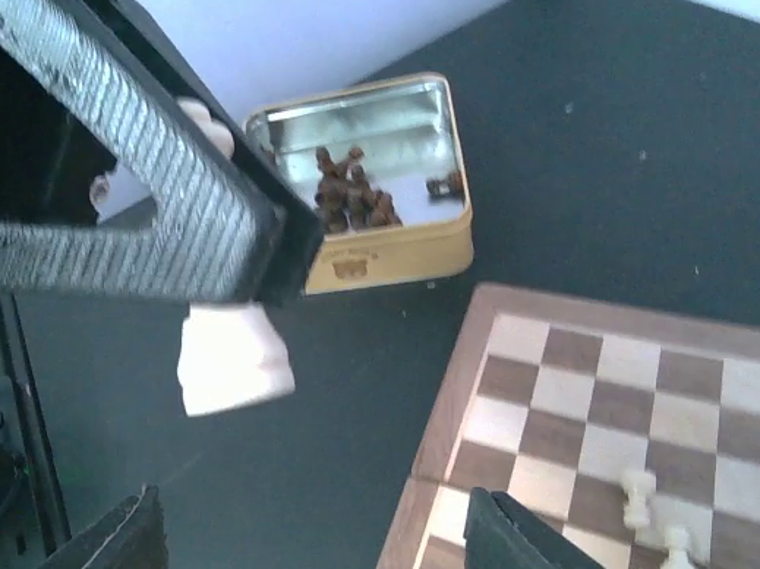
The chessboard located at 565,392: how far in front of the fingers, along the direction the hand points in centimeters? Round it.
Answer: Around 21 cm to go.
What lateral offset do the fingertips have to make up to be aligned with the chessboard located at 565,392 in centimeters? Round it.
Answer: 15 cm to the right.
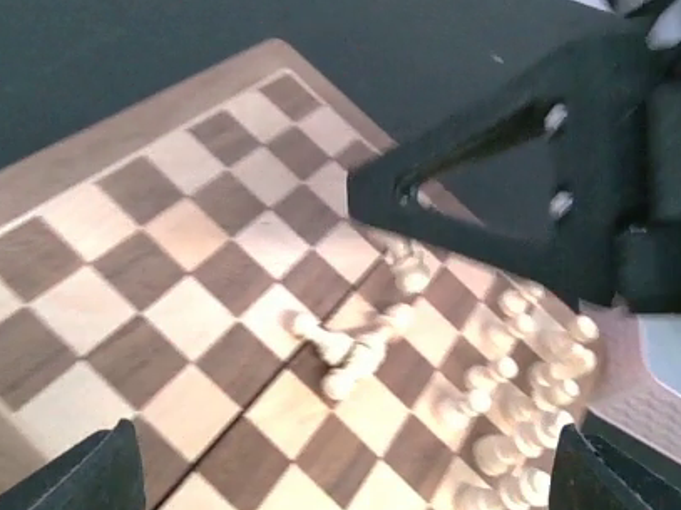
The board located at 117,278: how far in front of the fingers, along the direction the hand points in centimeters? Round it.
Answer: Around 17 cm to go.
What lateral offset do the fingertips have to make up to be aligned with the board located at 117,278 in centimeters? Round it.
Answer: 10 cm to the left.
